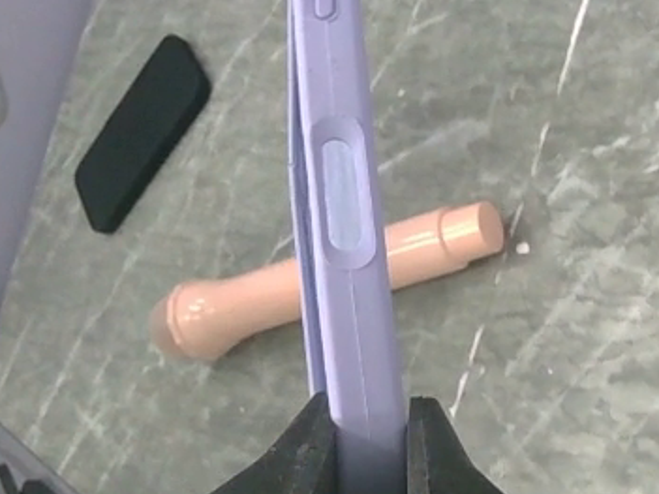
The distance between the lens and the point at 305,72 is 0.142 m.
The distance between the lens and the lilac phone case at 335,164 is 0.136 m.
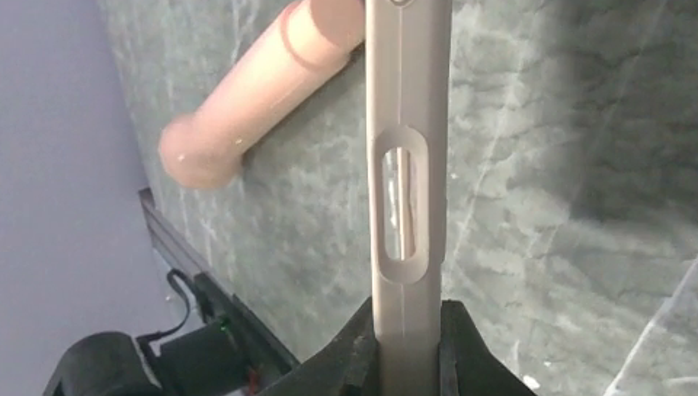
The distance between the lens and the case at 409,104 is 0.096 m.
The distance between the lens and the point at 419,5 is 0.092 m.
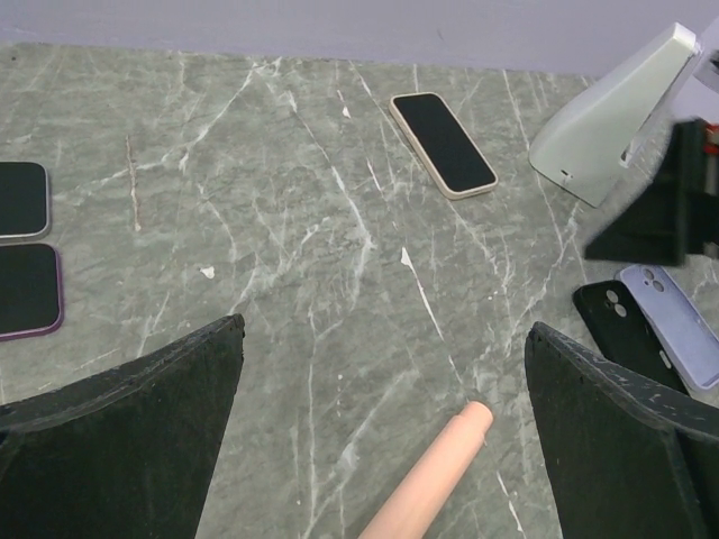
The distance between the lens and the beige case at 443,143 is 0.551 m.
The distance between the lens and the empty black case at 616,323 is 0.490 m.
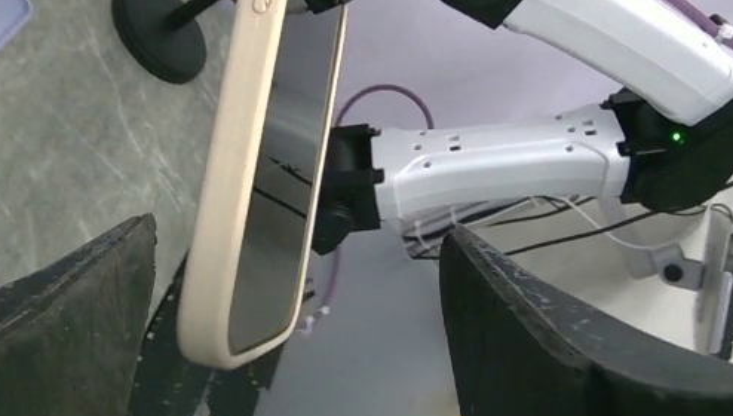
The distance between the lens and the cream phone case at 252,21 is 0.155 m.
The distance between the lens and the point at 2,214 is 0.389 m.
